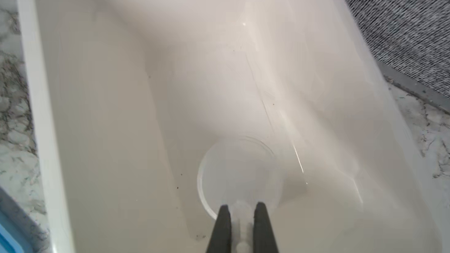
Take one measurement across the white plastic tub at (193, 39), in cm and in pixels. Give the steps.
True size ≈ 24.7 cm
Edge pixels: (32, 107), (396, 107)
Size in the image = 396 - 32 = 364 px
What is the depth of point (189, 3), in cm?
26.0
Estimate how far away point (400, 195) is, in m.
0.15
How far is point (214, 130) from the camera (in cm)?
30.2
